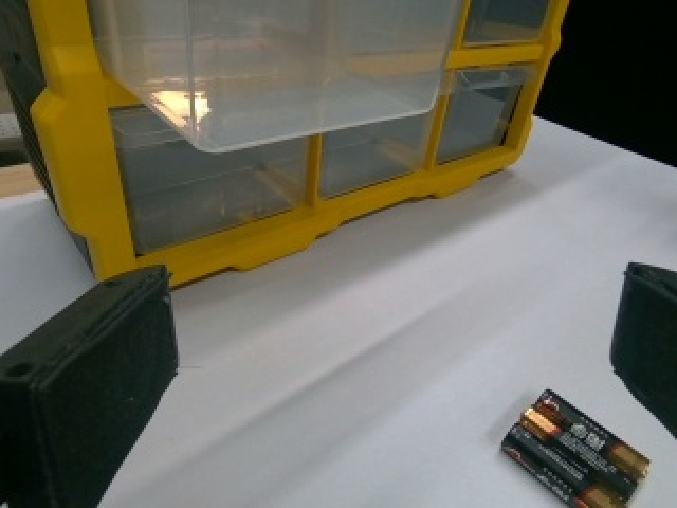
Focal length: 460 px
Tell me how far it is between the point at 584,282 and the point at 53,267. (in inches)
It's about 13.5 in.
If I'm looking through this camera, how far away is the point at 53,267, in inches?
Around 10.6 in.
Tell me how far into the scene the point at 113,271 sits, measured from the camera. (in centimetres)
Its depth is about 22.7 cm.
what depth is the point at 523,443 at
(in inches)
7.7 in or so.
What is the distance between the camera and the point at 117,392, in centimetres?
Somewhere near 7.1 cm.
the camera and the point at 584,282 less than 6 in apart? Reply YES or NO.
NO
